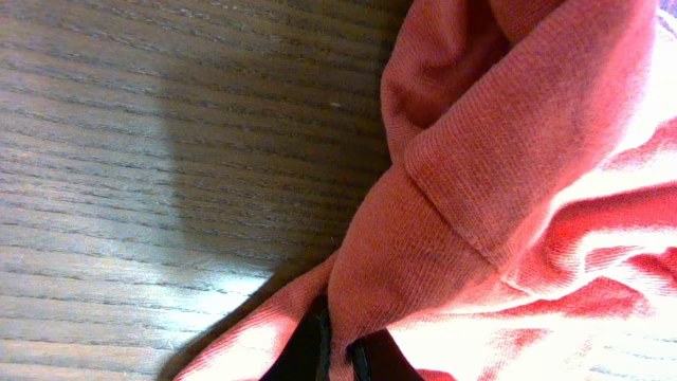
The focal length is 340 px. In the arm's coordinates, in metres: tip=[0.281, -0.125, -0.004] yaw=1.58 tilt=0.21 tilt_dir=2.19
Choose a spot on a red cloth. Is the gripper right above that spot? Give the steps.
Red cloth: pixel (504, 258)
Where the gripper would land: (332, 294)
Gap right in the picture ≈ 0.040 m
Gap up in the picture ≈ 0.021 m
Picture right, in the arm's axes = (cos(yaw), sin(yaw)) = (cos(1.58), sin(1.58)) = (-0.009, 1.000)
Picture up, in the arm's axes = (-sin(yaw), cos(yaw)) = (-1.000, -0.009)
Move = gap right * picture right + gap up * picture up = 0.040 * (-0.009, 1.000) + 0.021 * (-1.000, -0.009) = (-0.021, 0.040) m
Target = tip + move = (0.281, -0.125) + (-0.021, 0.040) = (0.260, -0.085) m
Length of the move = sqrt((-0.021)^2 + 0.040^2) = 0.045 m
Lined up (within 0.02 m)? 0.045 >= 0.02, so no
